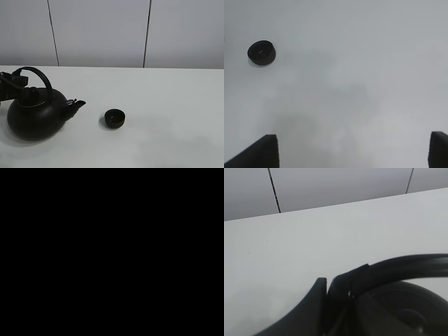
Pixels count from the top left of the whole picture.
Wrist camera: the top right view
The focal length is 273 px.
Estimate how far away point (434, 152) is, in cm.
11.4
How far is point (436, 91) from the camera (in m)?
0.414
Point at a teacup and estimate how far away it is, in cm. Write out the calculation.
Position in the image: (261, 53)
Edges: (247, 53), (275, 53)
Span in pixels = 275 - 247 = 28 px
Real span ~ 4.5 cm
Depth = focal length * real span / span in pixels = 273 * 4.5 / 28 = 43.9 cm
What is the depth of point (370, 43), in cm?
47.4
